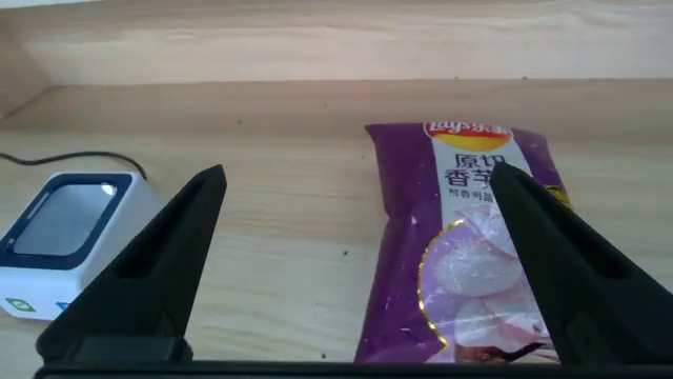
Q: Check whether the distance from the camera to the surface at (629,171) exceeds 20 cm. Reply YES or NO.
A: YES
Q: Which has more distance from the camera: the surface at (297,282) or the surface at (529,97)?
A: the surface at (529,97)
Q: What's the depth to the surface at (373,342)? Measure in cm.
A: approx. 18.5 cm
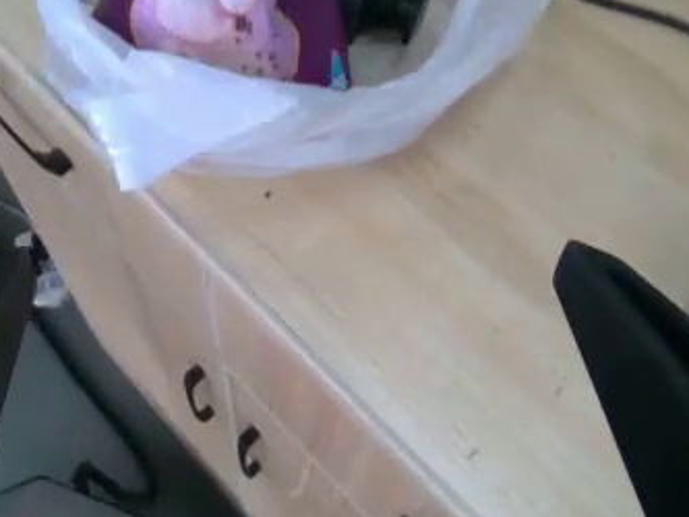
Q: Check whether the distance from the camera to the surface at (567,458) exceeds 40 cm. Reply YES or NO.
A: NO
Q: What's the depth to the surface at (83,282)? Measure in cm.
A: approx. 81.5 cm
